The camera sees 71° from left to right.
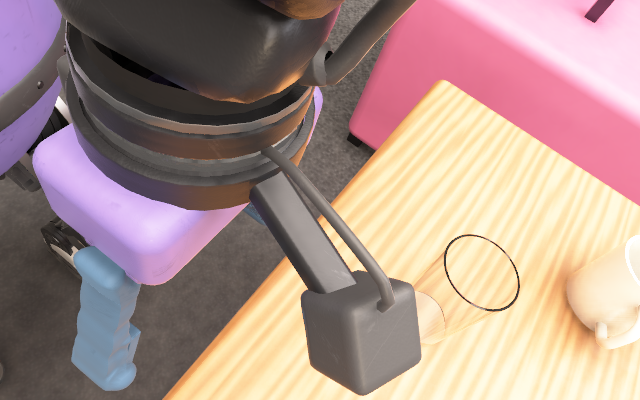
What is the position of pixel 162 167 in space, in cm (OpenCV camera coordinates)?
(-4.0, -0.8, 11.4)

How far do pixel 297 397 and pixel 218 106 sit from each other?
351 mm

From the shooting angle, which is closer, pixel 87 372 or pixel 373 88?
pixel 87 372

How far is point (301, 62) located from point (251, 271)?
115.6 cm

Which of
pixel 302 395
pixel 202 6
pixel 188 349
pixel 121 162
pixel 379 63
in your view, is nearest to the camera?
pixel 202 6

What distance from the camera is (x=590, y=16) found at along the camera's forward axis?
1095 millimetres

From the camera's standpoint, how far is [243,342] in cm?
40.6

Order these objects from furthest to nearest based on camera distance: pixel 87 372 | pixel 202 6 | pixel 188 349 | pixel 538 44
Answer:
pixel 188 349
pixel 538 44
pixel 87 372
pixel 202 6

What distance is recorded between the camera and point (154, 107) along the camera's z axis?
0.340 feet

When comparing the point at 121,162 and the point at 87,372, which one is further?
the point at 87,372

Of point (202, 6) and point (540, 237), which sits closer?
point (202, 6)

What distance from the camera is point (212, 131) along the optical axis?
10.2cm

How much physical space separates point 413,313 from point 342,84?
65.64 inches

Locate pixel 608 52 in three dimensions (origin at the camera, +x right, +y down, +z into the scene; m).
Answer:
(0.669, -0.342, 1.038)

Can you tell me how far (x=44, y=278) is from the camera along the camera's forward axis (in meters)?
1.075

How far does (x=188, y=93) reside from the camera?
9.6cm

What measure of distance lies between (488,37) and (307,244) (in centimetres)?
105.9

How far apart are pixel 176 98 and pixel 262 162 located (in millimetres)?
32

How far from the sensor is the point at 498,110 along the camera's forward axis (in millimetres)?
1127

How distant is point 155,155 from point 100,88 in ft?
0.063

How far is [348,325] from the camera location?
107 millimetres

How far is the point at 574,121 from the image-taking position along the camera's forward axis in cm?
103.8

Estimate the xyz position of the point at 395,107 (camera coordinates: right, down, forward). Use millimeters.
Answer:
(219, -269, 1301)
